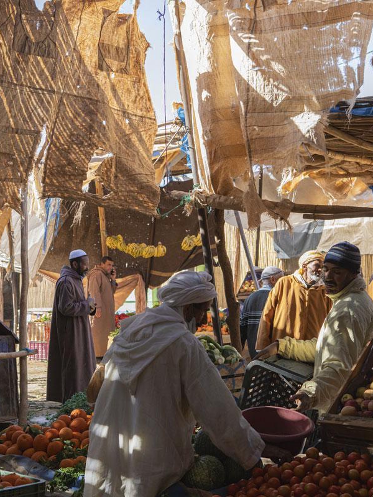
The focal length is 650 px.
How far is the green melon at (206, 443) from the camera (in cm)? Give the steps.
Edges: (197, 431), (222, 460)
Actual span ≈ 20.3 cm
Span in pixels = √((222 − 197)² + (460 − 431)²) = 38 px
Depth = focal length × actual span ÷ span in pixels = 650 × 20.3 ÷ 38 = 347.2 cm
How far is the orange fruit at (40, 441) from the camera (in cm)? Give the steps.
Edges: (41, 433), (41, 451)
Actual span ≈ 11.3 cm
Span in pixels = 451 − 433 = 18 px
Depth = focal length × actual span ÷ span in pixels = 650 × 11.3 ÷ 18 = 408.1 cm
